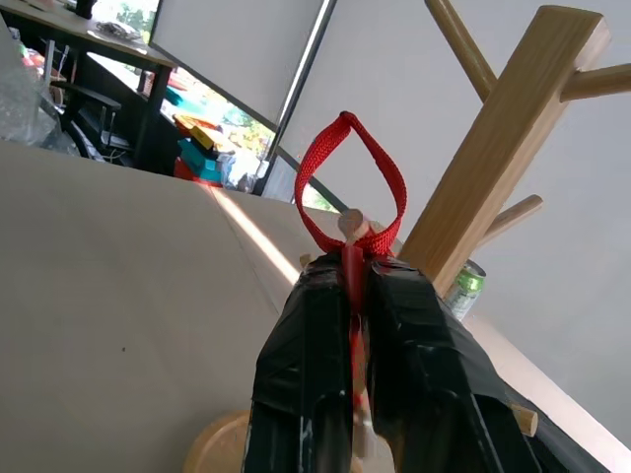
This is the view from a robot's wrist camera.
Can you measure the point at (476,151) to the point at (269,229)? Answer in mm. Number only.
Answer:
442
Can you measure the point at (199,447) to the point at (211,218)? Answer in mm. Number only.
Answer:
346
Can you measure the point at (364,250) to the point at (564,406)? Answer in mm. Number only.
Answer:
691
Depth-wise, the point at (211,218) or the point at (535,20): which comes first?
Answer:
point at (535,20)
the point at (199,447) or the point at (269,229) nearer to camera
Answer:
point at (199,447)
